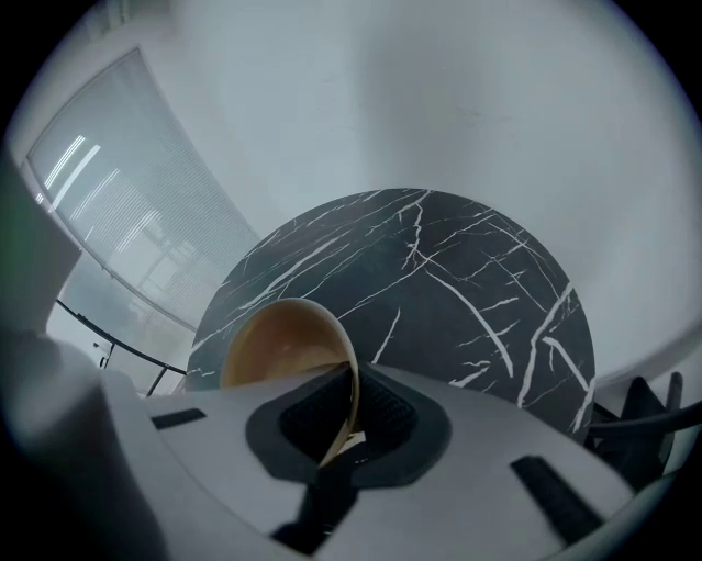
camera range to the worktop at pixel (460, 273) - 22 cm
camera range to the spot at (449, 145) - 27 cm
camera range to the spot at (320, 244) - 37 cm
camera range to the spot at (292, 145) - 57 cm
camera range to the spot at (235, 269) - 44 cm
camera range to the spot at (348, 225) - 38 cm
